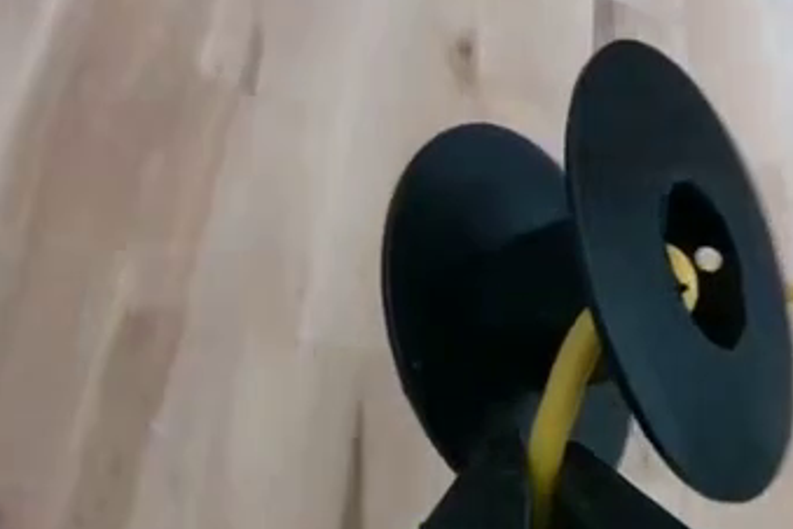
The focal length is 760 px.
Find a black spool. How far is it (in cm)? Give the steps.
Position in the image: (522, 244)
Edge pixels: (384, 271), (777, 271)
Size in pixels = 777 - 384 = 393 px
True size: about 6.3 cm
Depth = focal length * true size / size in pixels = 760 * 6.3 / 393 = 12.2 cm
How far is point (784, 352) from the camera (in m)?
0.118
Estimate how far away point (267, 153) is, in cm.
22.4
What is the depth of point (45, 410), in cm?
17.8
